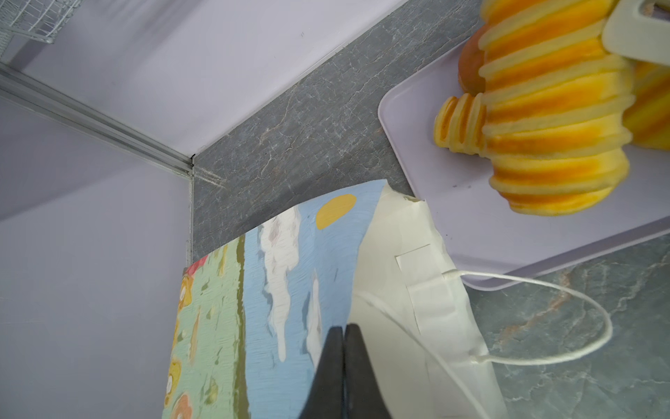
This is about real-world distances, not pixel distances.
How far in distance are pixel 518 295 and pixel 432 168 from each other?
0.151 m

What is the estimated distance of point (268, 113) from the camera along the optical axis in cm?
47.2

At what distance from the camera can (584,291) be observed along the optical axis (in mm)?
205

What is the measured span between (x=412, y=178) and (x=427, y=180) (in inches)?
0.71

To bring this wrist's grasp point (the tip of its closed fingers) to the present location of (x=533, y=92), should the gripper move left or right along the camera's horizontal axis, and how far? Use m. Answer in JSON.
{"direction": "right", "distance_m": 0.111}

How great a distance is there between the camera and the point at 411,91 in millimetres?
334

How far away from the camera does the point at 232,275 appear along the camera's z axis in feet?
0.810

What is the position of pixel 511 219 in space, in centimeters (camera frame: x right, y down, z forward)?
(17.6, 1.2, 24.1)

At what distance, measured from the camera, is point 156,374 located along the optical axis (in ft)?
1.299

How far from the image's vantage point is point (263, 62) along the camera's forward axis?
17.56 inches

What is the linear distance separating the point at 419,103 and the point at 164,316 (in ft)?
1.823

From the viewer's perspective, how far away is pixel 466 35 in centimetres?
32.4

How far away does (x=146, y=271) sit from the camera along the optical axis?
17.38 inches

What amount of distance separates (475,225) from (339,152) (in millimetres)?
208

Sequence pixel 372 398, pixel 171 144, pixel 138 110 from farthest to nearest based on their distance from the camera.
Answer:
pixel 171 144 → pixel 138 110 → pixel 372 398

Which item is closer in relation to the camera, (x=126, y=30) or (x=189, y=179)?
(x=126, y=30)

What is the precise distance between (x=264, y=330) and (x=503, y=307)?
8.77 inches

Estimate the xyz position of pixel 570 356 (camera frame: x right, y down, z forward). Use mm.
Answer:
(194, 117, 197)

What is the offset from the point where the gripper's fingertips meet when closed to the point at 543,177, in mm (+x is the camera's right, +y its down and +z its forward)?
(120, -67, 43)

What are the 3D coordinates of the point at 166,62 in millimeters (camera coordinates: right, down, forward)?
(-299, -233, 406)

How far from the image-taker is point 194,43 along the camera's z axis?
395 millimetres

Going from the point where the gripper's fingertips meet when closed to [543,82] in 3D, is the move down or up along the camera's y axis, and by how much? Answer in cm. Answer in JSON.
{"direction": "up", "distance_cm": 11.5}

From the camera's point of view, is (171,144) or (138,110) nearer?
(138,110)

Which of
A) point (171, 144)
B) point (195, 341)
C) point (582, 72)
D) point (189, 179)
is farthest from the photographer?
point (189, 179)

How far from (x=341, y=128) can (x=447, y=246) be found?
22.8cm

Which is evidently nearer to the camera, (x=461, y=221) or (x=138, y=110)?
(x=461, y=221)

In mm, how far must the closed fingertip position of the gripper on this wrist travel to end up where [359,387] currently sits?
31
